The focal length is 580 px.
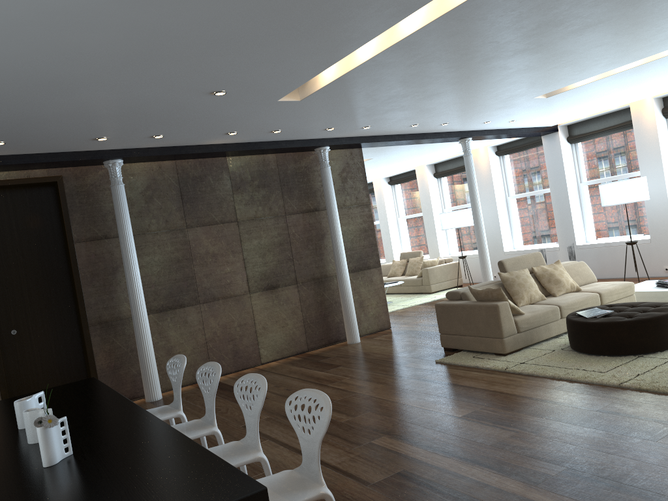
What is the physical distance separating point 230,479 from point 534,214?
1124 cm

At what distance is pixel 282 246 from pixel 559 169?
609cm

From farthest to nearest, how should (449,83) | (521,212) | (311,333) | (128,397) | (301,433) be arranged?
1. (521,212)
2. (311,333)
3. (128,397)
4. (449,83)
5. (301,433)

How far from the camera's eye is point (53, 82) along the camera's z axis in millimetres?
4175

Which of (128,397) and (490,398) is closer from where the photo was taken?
(490,398)

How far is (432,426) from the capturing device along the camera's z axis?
446cm

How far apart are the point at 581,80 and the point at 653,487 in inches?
218

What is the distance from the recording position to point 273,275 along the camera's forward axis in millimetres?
8158

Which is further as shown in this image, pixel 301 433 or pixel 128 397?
pixel 128 397

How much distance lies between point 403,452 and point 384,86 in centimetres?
357

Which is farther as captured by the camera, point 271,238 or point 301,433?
point 271,238

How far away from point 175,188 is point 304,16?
4277 mm

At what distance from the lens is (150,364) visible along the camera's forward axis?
6.88m

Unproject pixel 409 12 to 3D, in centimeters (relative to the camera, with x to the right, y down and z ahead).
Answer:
(52, -163, 396)

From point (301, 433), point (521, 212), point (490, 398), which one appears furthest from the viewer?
point (521, 212)

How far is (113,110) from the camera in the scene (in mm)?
5133

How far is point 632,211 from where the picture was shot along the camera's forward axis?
1048 cm

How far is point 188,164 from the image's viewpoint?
7623 mm

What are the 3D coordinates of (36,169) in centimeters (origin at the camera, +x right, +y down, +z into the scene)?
(-343, -93, 666)

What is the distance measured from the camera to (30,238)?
679 centimetres

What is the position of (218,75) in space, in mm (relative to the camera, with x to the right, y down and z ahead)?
(-931, -1403, 4650)

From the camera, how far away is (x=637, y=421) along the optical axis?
3911 mm

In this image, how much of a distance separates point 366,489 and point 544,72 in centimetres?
495
